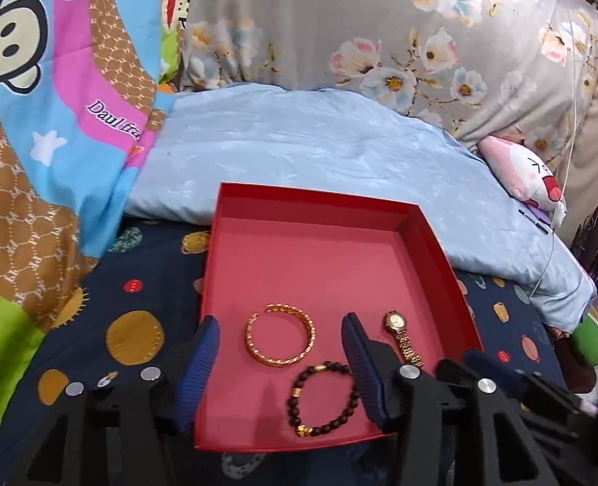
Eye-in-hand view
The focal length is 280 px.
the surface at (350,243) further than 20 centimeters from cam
yes
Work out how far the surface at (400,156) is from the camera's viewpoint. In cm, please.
I'd estimate 65.6 centimeters.
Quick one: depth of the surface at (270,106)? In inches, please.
That's 30.0 inches.
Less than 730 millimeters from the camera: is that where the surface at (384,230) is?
yes
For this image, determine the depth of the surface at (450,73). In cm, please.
Maybe 80.4 centimeters.
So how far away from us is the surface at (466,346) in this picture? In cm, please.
Close to 21.8 centimeters.
